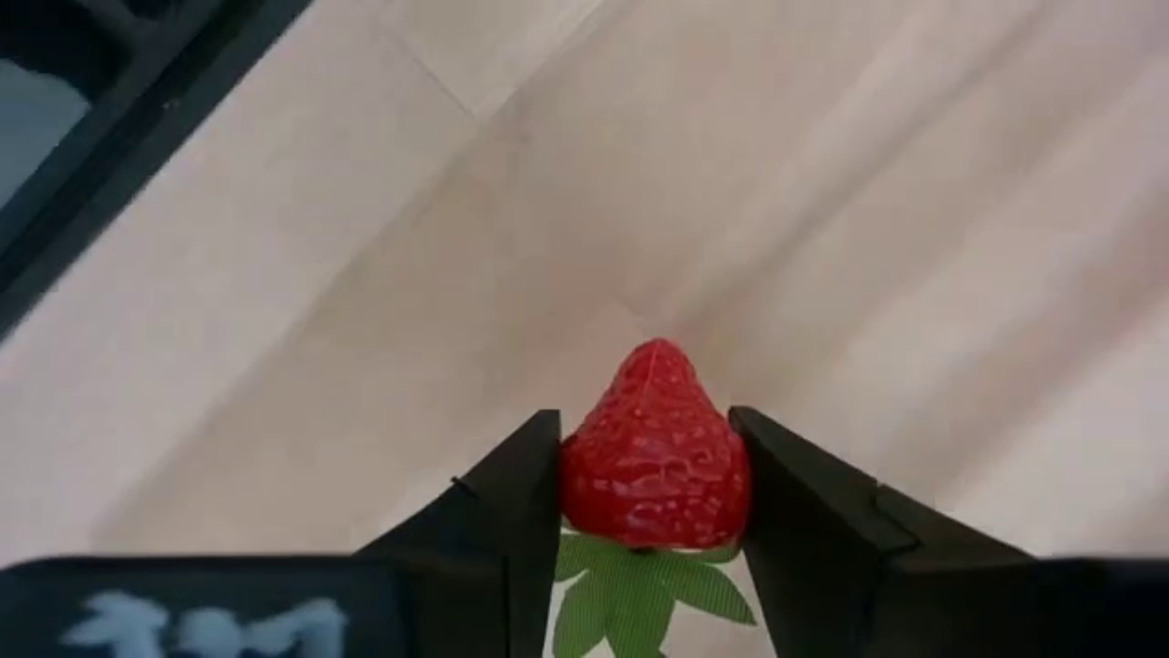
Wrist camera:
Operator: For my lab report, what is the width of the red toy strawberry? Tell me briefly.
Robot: Width-wise, the red toy strawberry comes in at 1.1 inches.
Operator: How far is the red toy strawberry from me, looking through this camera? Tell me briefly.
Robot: From the lens, the red toy strawberry is about 3.4 inches away.
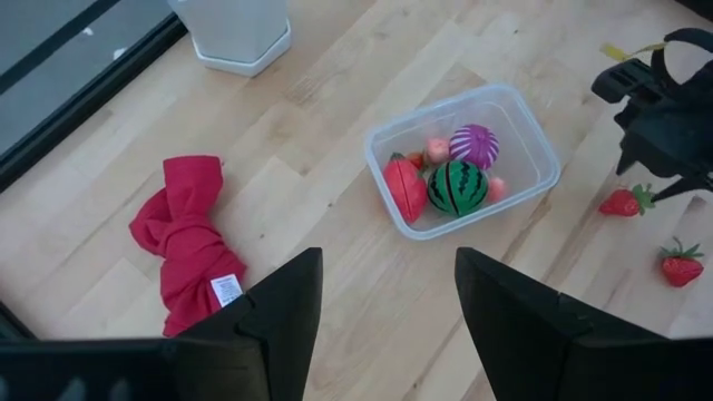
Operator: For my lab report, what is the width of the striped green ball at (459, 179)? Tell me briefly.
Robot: Width-wise, the striped green ball at (459, 179) comes in at 2.3 inches.
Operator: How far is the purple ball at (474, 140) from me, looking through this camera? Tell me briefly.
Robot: From the lens, the purple ball at (474, 140) is about 15.6 inches away.
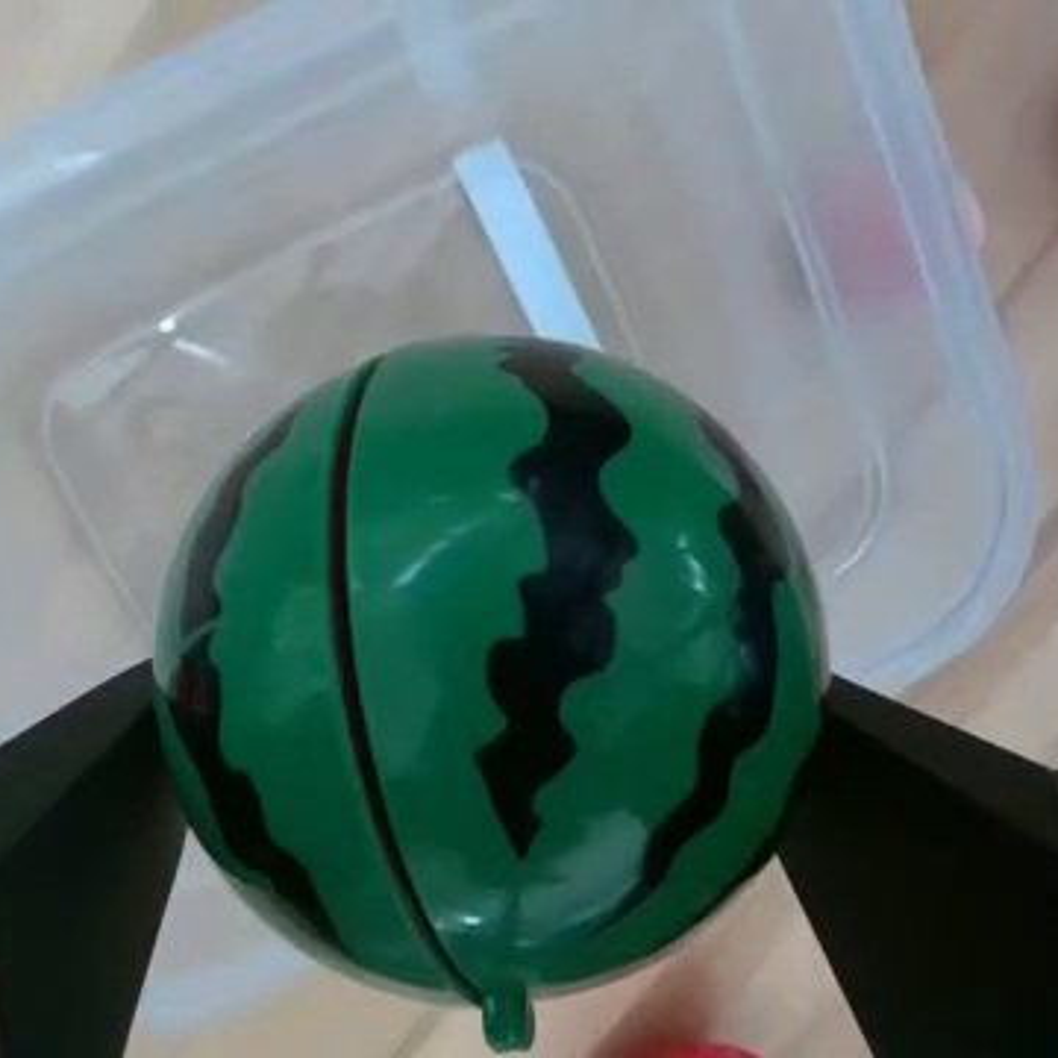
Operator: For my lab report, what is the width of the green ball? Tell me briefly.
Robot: Width-wise, the green ball comes in at 2.3 inches.
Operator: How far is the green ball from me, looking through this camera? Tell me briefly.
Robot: From the lens, the green ball is about 2.9 inches away.
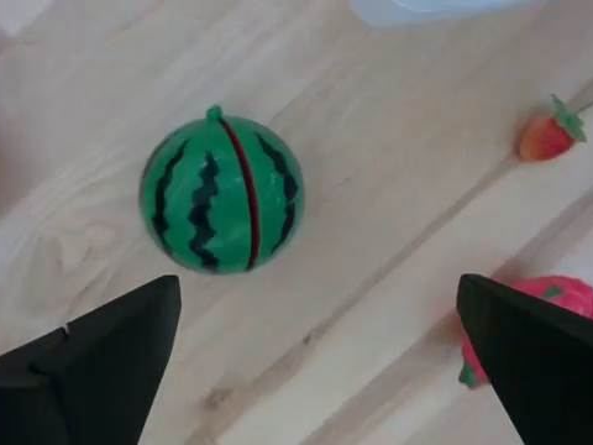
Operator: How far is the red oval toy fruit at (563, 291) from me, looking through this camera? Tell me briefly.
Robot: From the lens, the red oval toy fruit at (563, 291) is about 7.4 inches away.
